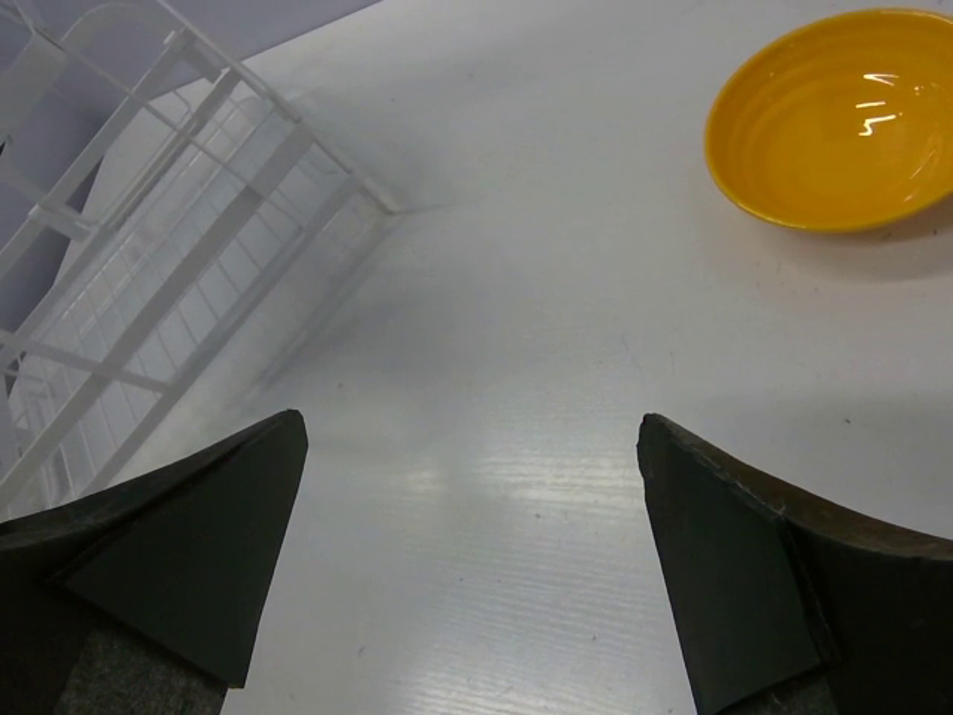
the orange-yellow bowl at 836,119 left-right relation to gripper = Right.
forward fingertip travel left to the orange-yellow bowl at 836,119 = 21.8 centimeters.
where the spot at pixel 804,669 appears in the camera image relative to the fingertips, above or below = Below.
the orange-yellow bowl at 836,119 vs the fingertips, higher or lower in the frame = Higher.
